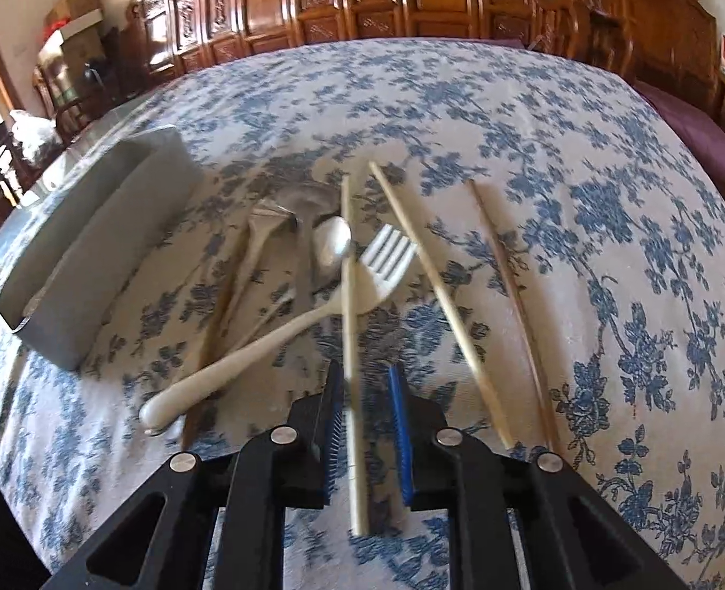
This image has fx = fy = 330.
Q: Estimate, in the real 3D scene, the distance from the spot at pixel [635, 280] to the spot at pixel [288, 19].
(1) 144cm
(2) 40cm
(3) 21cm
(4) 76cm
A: (1) 144cm
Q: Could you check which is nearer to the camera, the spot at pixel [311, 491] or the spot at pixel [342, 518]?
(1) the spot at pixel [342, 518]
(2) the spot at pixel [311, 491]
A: (2) the spot at pixel [311, 491]
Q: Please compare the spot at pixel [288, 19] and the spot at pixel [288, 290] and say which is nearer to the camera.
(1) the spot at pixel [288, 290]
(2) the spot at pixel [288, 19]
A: (1) the spot at pixel [288, 290]
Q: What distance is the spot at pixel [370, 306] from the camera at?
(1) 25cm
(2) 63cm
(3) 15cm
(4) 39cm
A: (3) 15cm
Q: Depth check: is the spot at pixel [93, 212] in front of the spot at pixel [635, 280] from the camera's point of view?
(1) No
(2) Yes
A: (1) No
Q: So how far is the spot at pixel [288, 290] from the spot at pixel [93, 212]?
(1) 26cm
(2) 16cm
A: (1) 26cm
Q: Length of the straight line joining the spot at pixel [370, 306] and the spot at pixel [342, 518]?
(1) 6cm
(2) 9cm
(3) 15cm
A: (2) 9cm
